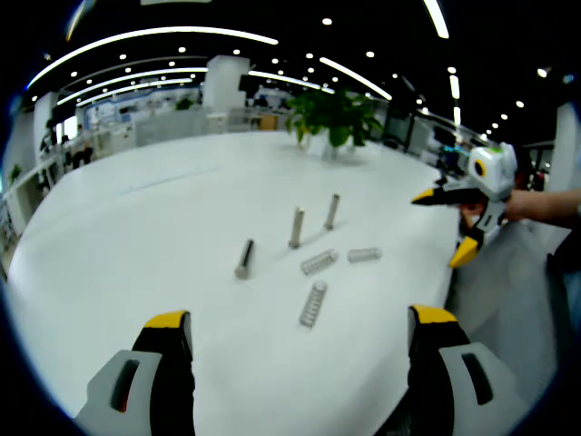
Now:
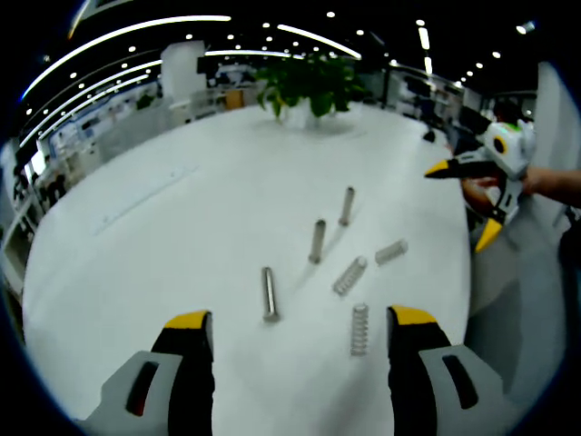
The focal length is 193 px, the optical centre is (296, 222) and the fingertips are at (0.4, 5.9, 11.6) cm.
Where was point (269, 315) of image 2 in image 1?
[240, 269]
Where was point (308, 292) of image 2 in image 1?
[279, 266]
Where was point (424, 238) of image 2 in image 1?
[403, 253]
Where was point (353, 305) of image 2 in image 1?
[313, 283]
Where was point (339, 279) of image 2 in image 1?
[307, 260]
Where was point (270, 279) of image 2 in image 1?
[250, 248]
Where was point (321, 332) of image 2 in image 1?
[280, 297]
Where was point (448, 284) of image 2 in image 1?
[418, 294]
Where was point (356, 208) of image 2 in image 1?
[343, 218]
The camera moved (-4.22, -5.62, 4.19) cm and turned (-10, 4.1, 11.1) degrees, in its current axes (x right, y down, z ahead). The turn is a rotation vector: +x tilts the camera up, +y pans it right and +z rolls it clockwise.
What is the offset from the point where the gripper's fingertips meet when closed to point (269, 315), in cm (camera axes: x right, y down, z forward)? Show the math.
Match in image 1: (240, 269)
Lens distortion: too large to triangulate
Estimated depth ≈ 16.4 cm
Right of the camera ≈ -2.5 cm
Down from the camera ≈ 8.7 cm
From the fingertips = (right, down, depth) - fingertips = (-2.5, 8.7, 16.4) - (0.4, 5.9, 11.6) = (-2.9, 2.8, 4.8) cm
Between the fingers? no
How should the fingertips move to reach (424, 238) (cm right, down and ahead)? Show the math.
Match in image 1: (403, 253)
Lens distortion: too large to triangulate
Estimated depth ≈ 25.4 cm
Right of the camera ≈ 20.1 cm
Down from the camera ≈ 2.5 cm
From the fingertips = (right, down, depth) - fingertips = (20.1, 2.5, 25.4) - (0.4, 5.9, 11.6) = (19.7, -3.4, 13.8) cm
Between the fingers? no
